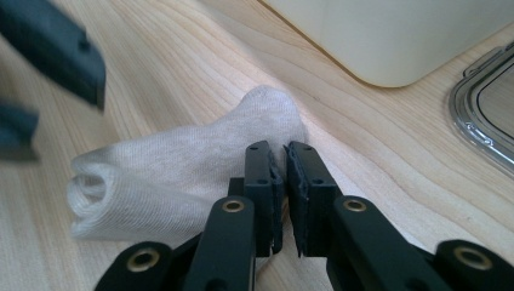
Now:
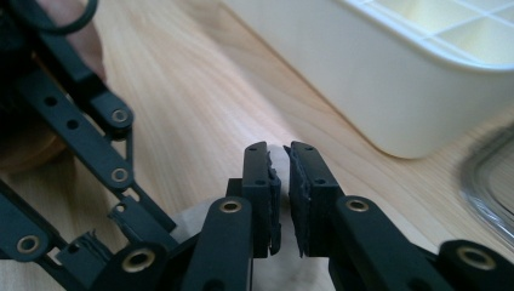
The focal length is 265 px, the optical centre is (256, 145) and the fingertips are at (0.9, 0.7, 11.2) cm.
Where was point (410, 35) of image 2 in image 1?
out of view
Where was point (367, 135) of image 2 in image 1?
[348, 66]
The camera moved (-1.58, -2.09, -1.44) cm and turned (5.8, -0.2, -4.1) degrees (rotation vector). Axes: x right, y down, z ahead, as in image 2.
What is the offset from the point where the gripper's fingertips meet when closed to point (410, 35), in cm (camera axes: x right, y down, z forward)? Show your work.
Same point in image 1: out of view, so can't triangulate
Estimated depth ≈ 11.6 cm
Right of the camera = (x − centre x) × depth ÷ focal length = (410 − 256) × 11.6 ÷ 265 = 6.7 cm
Down from the camera = (y − centre y) × depth ÷ focal length = (35 − 145) × 11.6 ÷ 265 = -4.8 cm
From the fingertips = (right, down, depth) − fingertips = (6.7, -4.8, 11.6) − (0.9, 0.7, 11.2) = (5.8, -5.5, 0.4) cm
Would the fingertips close on that exact spot? no
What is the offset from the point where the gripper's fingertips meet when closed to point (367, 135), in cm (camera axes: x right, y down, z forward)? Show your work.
Same point in image 1: (348, 66)
Lens distortion: small
With the camera's turn undone = (348, 66) rotated by (-5.8, 0.2, 4.1) degrees = (351, 101)
Shift in y = 101 − 135 = -34 px
Pixels from centre = 101 − 145 = -44 px
Depth = (focal length × move down − pixels from centre × move ahead) ÷ shift = (265 × (-2.09) − (-44) × (-1.44)) ÷ (-34) = (-553.85 − 63.36) ÷ (-34) = -617.21 ÷ (-34) = 18.2 cm
Right of the camera = (x − centre x) × depth ÷ focal length = (367 − 256) × 18.2 ÷ 265 = 7.6 cm
Down from the camera = (y − centre y) × depth ÷ focal length = (135 − 145) × 18.2 ÷ 265 = -0.7 cm
From the fingertips = (right, down, depth) − fingertips = (7.6, -0.7, 18.2) − (0.9, 0.7, 11.2) = (6.7, -1.4, 7.0) cm
Would the fingertips close on that exact spot? no
